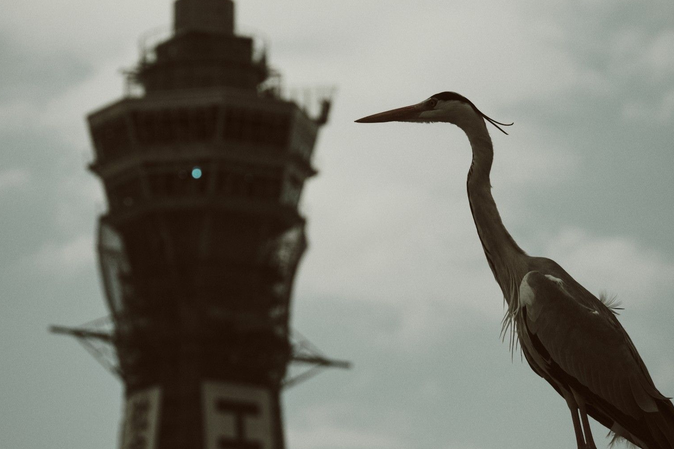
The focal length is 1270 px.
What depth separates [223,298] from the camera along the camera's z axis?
75802 mm

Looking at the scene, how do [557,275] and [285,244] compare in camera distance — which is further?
[285,244]

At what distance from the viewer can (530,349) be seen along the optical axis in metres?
13.4

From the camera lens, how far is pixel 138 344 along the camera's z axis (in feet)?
251

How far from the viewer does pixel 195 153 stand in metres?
77.4

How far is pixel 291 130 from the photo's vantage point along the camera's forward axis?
3079 inches

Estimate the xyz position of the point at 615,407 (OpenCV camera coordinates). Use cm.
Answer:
(282, 185, 1284)

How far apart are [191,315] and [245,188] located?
8.41 metres

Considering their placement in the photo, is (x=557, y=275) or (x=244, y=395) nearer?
(x=557, y=275)

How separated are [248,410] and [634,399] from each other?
65.2m

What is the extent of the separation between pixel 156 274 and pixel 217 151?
8.28 m

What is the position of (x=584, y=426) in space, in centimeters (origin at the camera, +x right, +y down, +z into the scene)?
(249, 203, 1277)

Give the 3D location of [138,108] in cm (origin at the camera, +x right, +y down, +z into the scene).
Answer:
(-1226, -719, 7899)

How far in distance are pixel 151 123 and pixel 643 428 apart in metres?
68.4

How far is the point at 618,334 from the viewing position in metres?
13.1

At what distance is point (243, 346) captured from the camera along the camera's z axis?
76.6 m

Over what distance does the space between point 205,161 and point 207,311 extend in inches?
360

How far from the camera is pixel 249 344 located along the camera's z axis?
7681 centimetres

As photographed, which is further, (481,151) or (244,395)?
(244,395)

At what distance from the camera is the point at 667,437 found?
1251cm

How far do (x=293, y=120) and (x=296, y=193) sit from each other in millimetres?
4784
